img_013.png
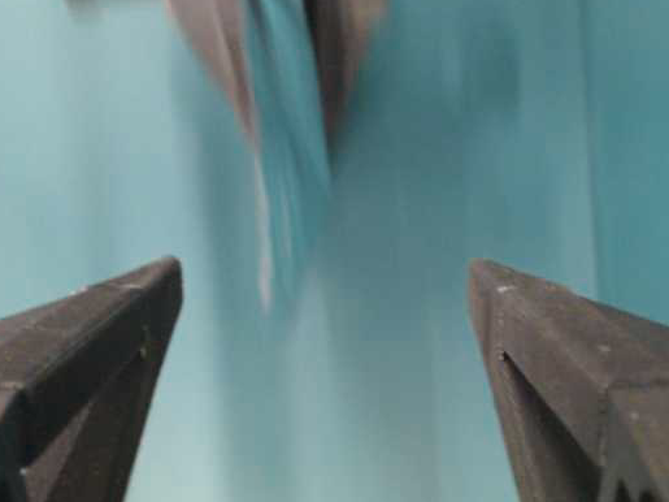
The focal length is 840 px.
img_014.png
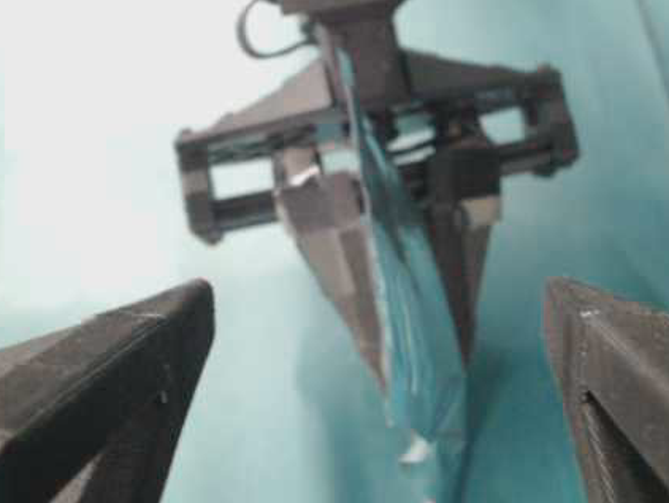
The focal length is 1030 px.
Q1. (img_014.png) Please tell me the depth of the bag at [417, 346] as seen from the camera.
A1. The camera is 30.8 cm from the bag at [417, 346].

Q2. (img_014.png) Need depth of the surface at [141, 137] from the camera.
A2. I'd estimate 51.9 cm.

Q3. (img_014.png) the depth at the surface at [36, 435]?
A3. The depth is 9.8 cm.

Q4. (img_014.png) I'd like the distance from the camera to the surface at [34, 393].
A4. I'd estimate 10.4 cm.

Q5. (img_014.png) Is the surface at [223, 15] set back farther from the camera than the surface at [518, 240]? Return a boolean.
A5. true

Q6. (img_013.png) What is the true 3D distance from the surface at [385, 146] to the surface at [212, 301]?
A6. That's roughly 11.0 cm.

